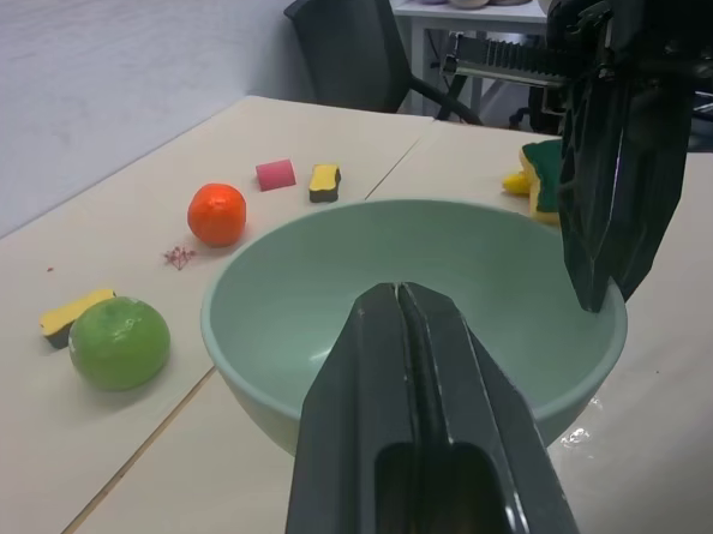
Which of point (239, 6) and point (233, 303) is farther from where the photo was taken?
point (239, 6)

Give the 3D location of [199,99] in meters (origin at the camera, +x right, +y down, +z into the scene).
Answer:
(-0.271, -0.292, 0.822)

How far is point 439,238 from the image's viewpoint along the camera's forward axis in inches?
8.63

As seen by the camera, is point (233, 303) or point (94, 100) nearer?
point (233, 303)

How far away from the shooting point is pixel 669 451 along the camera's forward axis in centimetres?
31.5

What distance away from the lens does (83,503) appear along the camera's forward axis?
300 millimetres

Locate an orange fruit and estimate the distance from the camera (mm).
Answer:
[217, 214], 493 mm

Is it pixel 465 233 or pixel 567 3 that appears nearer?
pixel 567 3

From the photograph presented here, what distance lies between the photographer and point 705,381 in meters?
0.358

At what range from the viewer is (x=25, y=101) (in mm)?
572

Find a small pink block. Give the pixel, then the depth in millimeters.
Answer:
(274, 173), 636 millimeters

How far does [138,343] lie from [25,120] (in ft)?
1.334

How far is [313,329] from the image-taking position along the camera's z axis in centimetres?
20.8

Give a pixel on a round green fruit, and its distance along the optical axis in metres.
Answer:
(119, 341), 0.339 metres

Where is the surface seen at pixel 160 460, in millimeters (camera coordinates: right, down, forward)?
(-133, 131, 318)

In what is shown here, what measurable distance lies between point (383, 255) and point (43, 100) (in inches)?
23.01

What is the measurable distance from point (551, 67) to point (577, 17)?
1.6 cm

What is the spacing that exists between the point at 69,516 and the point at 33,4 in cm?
59.4

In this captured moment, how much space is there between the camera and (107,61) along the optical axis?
2.197 feet

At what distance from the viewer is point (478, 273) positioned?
0.686 feet
